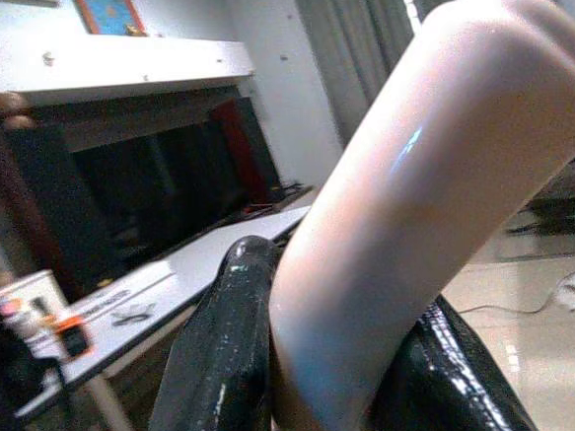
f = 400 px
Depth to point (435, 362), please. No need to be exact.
2 in
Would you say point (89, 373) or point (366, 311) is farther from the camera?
Point (89, 373)
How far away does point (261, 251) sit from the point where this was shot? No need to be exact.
3 in
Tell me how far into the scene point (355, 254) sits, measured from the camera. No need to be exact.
2 in
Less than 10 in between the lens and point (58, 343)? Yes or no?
No
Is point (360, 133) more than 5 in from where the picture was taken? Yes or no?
No
